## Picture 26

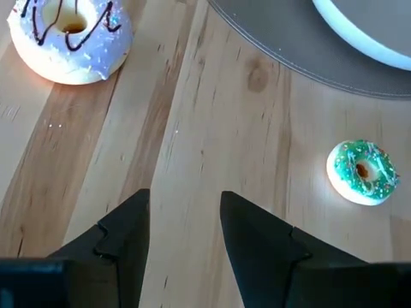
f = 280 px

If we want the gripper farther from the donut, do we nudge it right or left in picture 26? left
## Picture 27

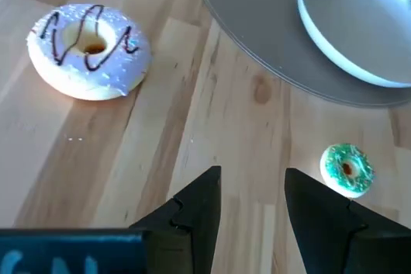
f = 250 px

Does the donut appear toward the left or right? left
